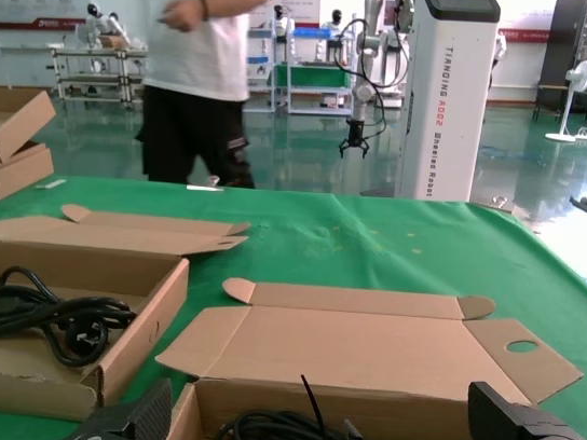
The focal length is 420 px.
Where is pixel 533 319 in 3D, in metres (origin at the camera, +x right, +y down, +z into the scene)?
(0.258, 0.107, 0.443)

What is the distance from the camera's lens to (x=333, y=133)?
166.16 inches

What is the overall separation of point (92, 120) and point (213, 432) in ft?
16.529

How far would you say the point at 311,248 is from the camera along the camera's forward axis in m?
0.596

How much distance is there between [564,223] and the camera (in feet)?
7.757

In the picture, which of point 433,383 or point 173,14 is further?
point 173,14

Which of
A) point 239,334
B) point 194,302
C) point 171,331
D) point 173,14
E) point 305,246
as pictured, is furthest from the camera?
point 173,14

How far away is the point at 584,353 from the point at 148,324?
40.9 centimetres

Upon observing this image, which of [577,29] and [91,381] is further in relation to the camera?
[577,29]

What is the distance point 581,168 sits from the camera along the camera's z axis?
334.2 cm

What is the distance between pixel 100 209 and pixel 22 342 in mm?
350

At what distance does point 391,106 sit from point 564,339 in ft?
14.948

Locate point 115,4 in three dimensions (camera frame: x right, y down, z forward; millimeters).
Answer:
(-2248, -2731, 5367)

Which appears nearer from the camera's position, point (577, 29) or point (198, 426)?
point (198, 426)

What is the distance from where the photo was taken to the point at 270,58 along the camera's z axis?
474.0 cm

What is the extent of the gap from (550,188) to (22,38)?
20.720 feet

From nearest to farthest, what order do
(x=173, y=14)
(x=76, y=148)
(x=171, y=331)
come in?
(x=171, y=331) < (x=173, y=14) < (x=76, y=148)

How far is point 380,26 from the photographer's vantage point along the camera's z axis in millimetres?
1751

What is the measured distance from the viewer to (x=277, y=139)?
3.973m

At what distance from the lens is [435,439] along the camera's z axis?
0.288 m

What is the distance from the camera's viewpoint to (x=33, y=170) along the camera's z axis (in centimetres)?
82.3

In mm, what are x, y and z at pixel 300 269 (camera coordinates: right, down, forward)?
(9, 63, 544)

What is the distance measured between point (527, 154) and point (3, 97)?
3903mm
